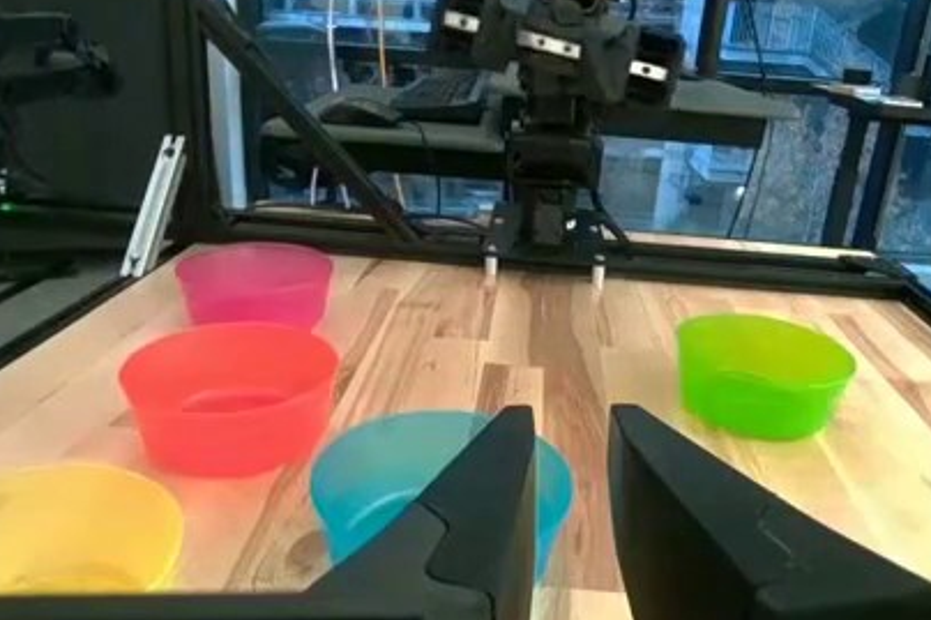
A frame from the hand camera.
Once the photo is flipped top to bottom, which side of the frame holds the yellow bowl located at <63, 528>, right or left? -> Left.
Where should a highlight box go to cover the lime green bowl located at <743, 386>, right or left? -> Right.
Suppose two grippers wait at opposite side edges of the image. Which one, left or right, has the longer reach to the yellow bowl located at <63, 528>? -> Right.
